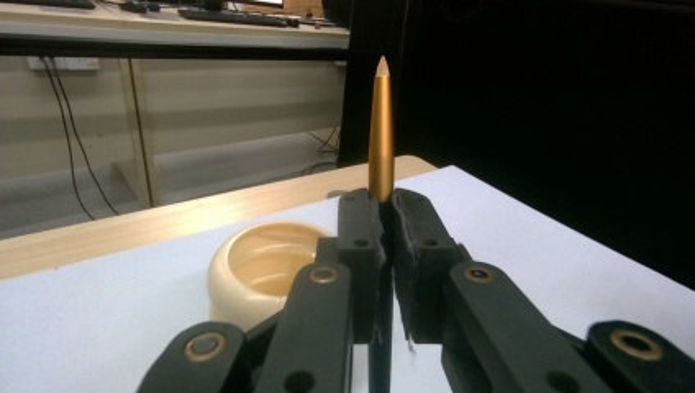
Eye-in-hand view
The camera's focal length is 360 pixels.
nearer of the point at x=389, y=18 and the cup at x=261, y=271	The cup at x=261, y=271.
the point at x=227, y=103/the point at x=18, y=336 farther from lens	The point at x=227, y=103.
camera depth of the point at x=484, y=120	125.9 cm.
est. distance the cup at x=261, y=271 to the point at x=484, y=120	116.9 cm.
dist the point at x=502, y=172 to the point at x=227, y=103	113.1 cm.
